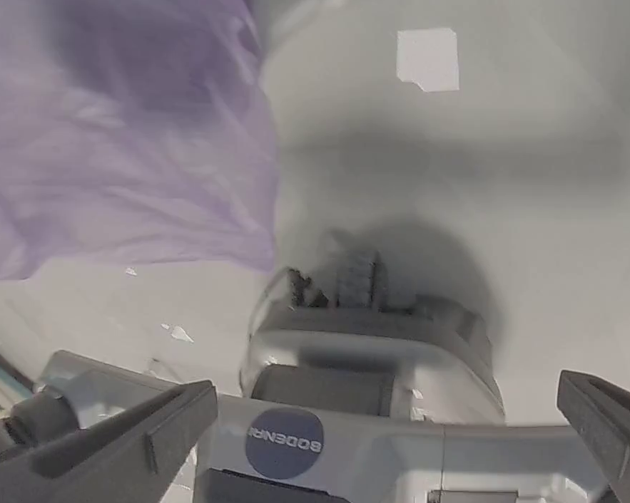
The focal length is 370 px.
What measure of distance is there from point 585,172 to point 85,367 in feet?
2.486

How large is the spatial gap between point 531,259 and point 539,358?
39.3cm

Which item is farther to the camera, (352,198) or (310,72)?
(352,198)

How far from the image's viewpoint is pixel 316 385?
0.471 m

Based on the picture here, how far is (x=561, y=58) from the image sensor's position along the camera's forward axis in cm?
35.4

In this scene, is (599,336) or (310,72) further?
(599,336)

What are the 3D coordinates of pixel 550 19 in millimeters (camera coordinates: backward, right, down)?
(-326, 271, -276)

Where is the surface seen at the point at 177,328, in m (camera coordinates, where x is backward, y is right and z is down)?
(-1.207, -0.454, 0.254)

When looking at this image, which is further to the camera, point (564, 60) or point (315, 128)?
point (315, 128)

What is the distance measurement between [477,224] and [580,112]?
0.257 metres

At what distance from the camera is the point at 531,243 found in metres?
0.595

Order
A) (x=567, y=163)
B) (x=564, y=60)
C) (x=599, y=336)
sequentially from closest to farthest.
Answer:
(x=564, y=60)
(x=567, y=163)
(x=599, y=336)

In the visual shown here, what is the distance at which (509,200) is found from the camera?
21.26 inches

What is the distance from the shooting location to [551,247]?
58.8cm

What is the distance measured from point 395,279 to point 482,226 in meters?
0.222

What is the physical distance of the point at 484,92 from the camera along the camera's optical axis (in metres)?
0.424

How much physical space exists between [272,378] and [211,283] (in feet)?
1.686

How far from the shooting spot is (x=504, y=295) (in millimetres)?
711

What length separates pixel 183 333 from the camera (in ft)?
3.994

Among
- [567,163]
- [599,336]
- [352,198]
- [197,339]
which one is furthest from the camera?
[197,339]

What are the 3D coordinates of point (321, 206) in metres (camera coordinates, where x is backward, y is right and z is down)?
(-0.666, 0.011, -0.080)

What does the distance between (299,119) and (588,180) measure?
468 mm

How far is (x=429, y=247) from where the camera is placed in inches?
26.31
